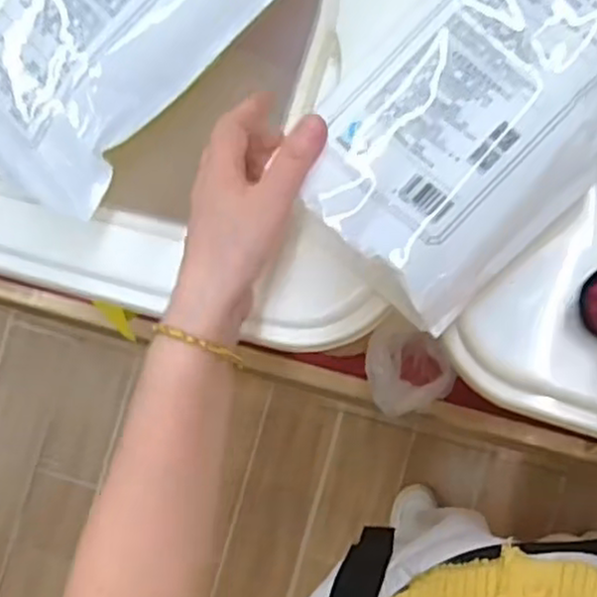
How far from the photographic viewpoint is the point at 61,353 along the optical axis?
161.7cm

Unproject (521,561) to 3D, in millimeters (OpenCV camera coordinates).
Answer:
(127, 150, 378)

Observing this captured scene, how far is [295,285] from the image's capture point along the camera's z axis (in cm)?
48.6

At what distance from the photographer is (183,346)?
0.39 metres

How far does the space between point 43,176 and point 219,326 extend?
0.18 meters

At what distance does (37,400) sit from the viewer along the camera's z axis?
1604 mm

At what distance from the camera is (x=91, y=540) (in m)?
0.38

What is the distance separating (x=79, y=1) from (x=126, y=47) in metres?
0.04

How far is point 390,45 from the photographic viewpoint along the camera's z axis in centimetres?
45.3

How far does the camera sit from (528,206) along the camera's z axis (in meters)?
0.42

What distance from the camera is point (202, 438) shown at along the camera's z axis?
0.40 m

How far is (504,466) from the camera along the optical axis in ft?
4.37

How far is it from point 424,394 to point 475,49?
0.32 metres

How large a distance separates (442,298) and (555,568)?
0.543ft

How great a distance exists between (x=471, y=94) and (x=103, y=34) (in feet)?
0.75

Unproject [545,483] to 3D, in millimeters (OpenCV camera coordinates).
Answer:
(481, 360, 1309)

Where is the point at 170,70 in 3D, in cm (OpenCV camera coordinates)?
(-7.8, -13.9, 49.3)
